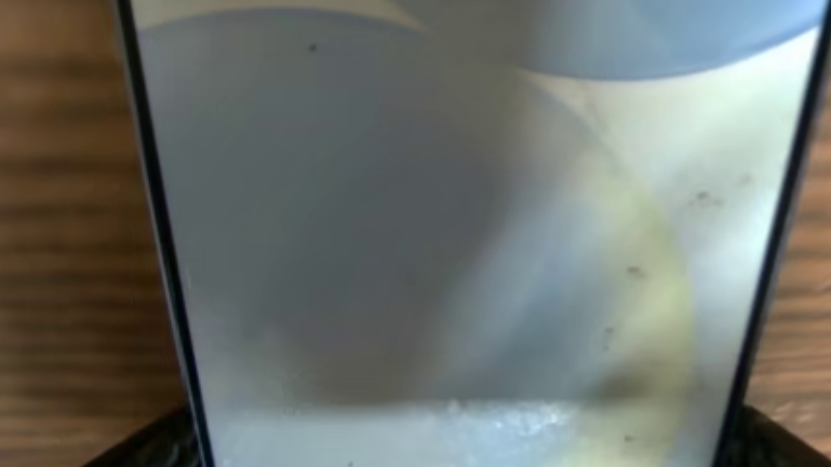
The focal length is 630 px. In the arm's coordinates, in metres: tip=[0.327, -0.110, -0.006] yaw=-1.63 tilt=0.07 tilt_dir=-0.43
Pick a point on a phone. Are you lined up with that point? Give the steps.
Phone: at (475, 68)
Where the gripper would land: (435, 444)
Offset right in the picture ≈ 0.004 m
Offset up in the picture ≈ 0.057 m
Picture right, in the arm's axes = (cos(yaw), sin(yaw)) = (cos(-1.63), sin(-1.63)) = (-0.059, -0.998)
Picture up, in the arm's axes = (-sin(yaw), cos(yaw)) = (0.998, -0.059)
Move = offset right × picture right + offset up × picture up = 0.004 × (-0.059, -0.998) + 0.057 × (0.998, -0.059) = (0.057, -0.007) m
Target = tip + move = (0.327, -0.110) + (0.057, -0.007) = (0.384, -0.117) m
Length of the move = √(0.057² + (-0.007)²) = 0.057 m
Lined up (within 0.02 m)? 0.057 ≥ 0.02, so no
